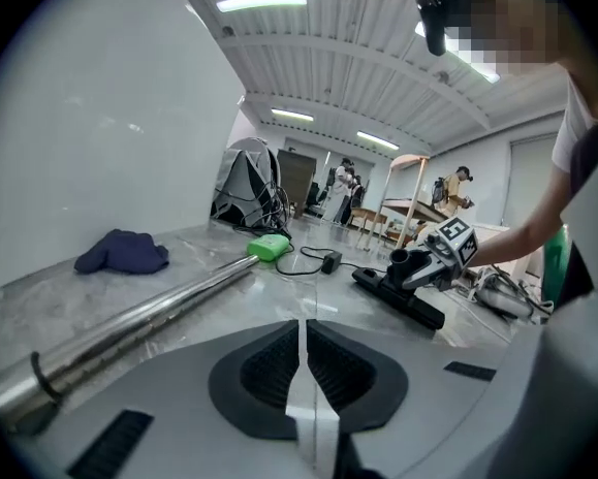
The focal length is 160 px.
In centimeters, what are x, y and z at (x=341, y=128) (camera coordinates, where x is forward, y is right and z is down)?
(409.2, 124.5, -336.3)

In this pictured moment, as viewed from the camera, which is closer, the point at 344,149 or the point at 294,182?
the point at 294,182

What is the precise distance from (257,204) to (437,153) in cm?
489.7

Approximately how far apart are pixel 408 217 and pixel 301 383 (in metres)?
0.94

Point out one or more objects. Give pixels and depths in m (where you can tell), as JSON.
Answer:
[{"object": "nozzle", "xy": [402, 294], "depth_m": 0.295}, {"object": "wand", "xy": [129, 325]}]

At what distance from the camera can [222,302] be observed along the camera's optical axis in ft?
0.72

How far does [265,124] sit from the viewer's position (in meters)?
5.02

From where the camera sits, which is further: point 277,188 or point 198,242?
point 277,188

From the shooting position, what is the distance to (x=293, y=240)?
77.3cm

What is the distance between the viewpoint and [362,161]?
16.100 feet

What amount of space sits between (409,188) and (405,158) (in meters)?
4.59

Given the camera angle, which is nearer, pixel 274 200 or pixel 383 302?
pixel 383 302

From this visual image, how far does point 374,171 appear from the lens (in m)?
4.81

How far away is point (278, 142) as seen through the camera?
511.5 cm

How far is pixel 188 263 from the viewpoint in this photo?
0.29 m

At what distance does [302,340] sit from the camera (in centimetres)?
19.5

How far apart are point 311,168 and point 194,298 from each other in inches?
71.99

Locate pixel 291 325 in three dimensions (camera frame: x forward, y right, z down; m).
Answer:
(0.097, -0.005, 0.058)
